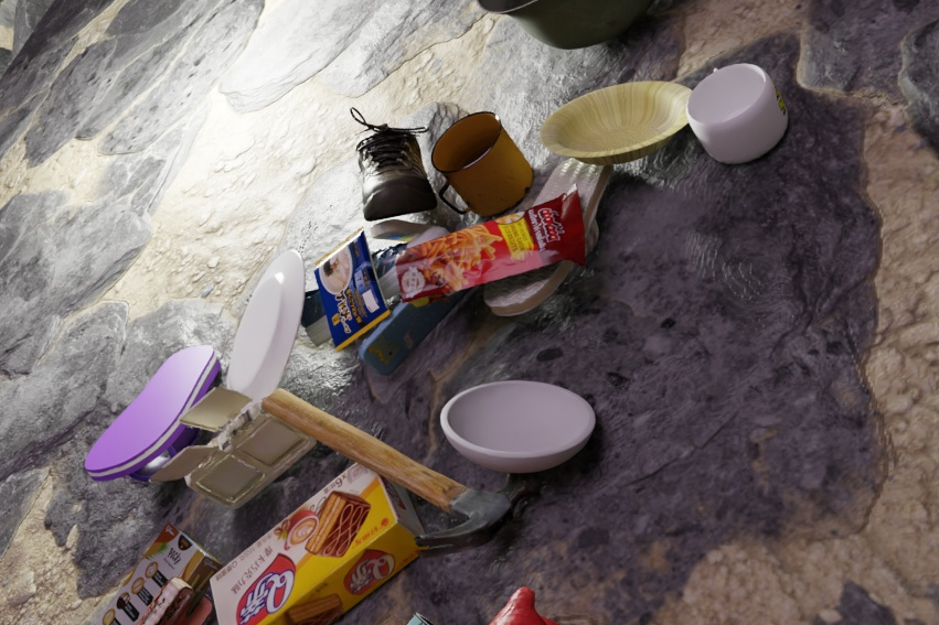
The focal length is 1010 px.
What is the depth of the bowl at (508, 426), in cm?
99.0
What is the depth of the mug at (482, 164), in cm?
127.6
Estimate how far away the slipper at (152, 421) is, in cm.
137.1
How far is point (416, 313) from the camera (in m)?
1.185
